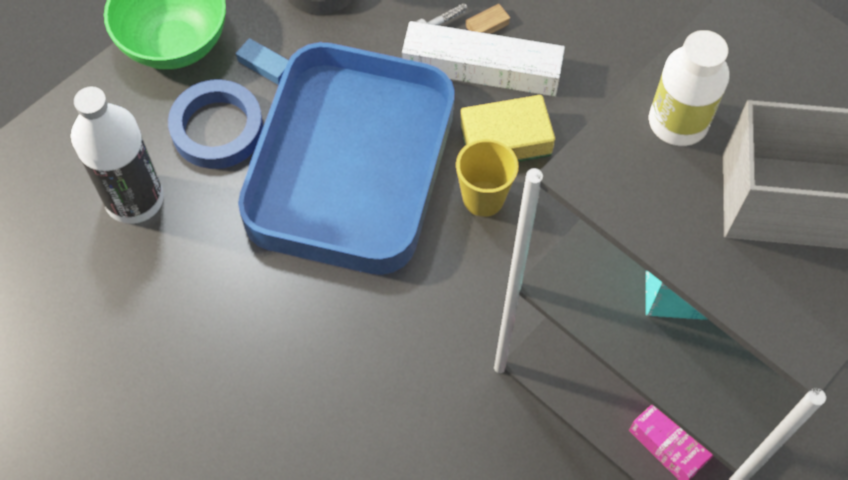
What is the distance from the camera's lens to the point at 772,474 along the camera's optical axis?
120.5 cm

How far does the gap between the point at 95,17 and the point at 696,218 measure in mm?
1896

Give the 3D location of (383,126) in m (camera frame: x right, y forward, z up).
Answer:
(-0.048, 1.384, 0.133)

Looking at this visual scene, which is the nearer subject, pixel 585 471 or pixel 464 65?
pixel 585 471

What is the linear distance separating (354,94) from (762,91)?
60.1 centimetres

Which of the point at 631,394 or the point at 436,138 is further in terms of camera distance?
the point at 436,138

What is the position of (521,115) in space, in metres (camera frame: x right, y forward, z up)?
(0.112, 1.350, 0.143)

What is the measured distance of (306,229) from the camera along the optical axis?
4.342 ft

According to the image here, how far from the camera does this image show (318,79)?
141.3 cm

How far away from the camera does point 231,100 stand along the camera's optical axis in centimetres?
139.2

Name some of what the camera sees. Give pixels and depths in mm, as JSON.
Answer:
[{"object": "block", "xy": [262, 60], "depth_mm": 1408}]

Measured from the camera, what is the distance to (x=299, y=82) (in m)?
1.411

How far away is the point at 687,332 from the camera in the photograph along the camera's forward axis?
41.12 inches

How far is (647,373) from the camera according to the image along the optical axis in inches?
40.44

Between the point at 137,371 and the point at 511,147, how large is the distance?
479 mm

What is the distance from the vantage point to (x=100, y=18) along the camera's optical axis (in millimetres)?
2475

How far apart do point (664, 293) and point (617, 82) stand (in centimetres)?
47.4

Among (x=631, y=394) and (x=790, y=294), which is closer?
(x=790, y=294)
